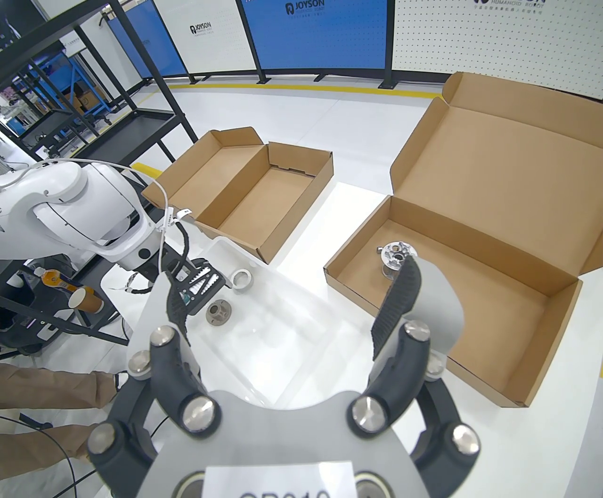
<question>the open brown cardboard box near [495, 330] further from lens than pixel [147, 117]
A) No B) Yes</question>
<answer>A)</answer>
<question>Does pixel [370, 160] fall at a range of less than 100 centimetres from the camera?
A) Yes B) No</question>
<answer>B)</answer>
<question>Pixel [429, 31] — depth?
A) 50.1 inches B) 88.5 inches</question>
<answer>A)</answer>
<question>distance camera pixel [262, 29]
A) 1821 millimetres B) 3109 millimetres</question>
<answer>A)</answer>
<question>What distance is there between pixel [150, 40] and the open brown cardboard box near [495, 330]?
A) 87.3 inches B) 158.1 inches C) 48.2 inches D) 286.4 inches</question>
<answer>B)</answer>
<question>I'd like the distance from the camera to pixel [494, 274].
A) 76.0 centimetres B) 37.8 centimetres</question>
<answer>B)</answer>
